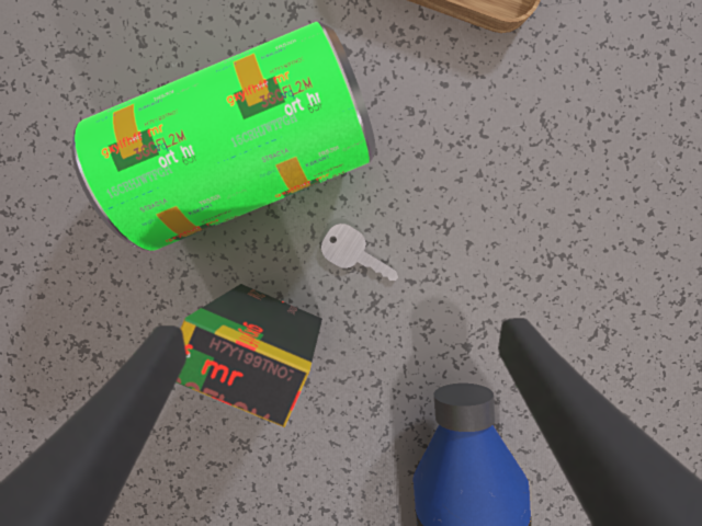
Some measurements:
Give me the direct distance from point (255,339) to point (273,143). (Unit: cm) 8.0
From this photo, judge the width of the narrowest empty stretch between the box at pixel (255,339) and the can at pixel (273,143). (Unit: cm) 3.2
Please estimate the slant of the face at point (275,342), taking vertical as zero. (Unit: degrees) 0
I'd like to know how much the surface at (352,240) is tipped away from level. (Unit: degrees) 0
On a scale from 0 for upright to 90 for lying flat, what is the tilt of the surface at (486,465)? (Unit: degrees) 59
